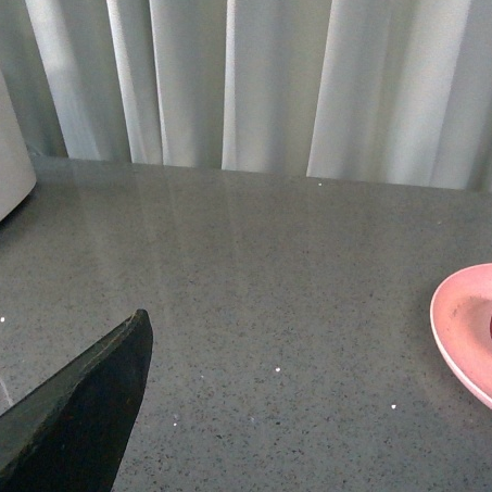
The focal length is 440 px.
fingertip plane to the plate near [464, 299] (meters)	0.30
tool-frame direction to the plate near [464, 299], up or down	down
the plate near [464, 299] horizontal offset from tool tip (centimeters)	19 to the right
